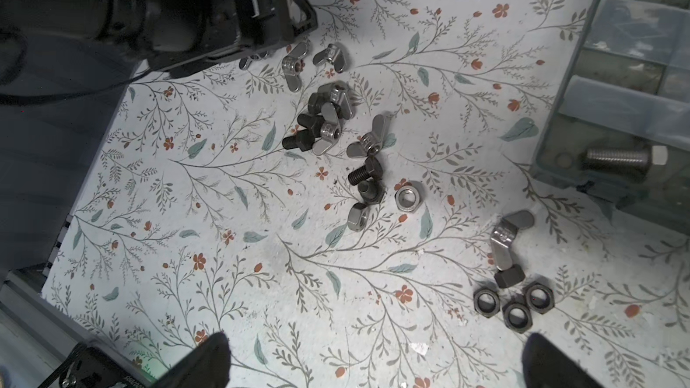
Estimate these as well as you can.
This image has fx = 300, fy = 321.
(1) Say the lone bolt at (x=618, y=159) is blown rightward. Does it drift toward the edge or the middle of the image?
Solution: the edge
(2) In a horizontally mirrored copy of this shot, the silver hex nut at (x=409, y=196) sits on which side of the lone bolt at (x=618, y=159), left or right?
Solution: right
